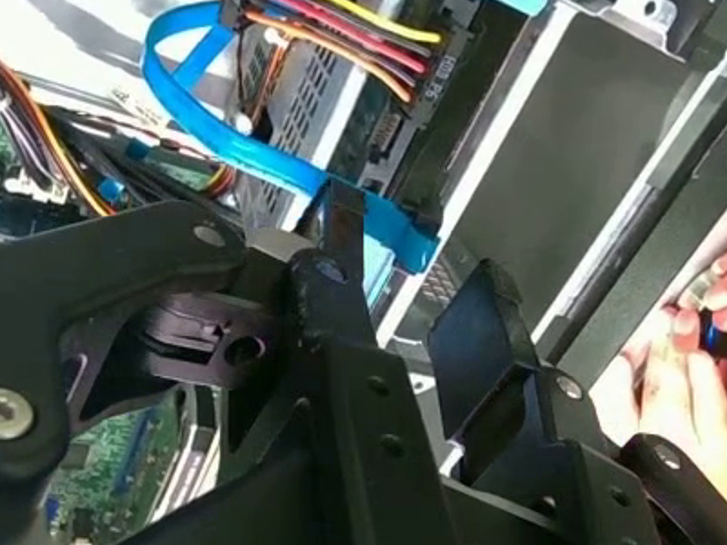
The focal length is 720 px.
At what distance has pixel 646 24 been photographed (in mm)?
179

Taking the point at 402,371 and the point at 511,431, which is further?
the point at 511,431

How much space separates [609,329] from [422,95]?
93 millimetres

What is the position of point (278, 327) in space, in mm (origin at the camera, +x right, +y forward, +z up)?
(-14, 116, -9)

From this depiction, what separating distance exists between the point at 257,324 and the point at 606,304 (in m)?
0.125

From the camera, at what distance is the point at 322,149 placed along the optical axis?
189 millimetres

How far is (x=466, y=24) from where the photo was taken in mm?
174

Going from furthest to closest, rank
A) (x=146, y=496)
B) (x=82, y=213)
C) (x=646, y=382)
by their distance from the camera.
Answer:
(x=646, y=382) > (x=146, y=496) > (x=82, y=213)

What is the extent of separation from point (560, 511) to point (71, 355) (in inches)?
2.57

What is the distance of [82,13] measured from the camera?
295 mm

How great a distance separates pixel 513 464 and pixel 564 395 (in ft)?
0.053

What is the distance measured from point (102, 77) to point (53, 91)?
21 millimetres

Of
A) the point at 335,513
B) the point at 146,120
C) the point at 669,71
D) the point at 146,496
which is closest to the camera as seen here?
the point at 335,513

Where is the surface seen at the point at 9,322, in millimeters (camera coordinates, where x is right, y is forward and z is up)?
(-39, 78, -5)

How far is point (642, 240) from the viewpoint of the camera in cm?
19.8

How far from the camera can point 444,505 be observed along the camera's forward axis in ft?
0.251

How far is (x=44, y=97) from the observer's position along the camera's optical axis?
30.3 centimetres

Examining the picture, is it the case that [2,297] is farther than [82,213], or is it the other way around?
[82,213]

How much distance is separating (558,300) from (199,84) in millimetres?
193

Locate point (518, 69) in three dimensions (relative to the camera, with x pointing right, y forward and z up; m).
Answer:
(0.039, 0.183, 0.051)

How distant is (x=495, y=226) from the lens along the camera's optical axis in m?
0.284

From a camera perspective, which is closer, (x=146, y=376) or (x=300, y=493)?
(x=300, y=493)

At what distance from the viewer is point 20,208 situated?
0.301 meters
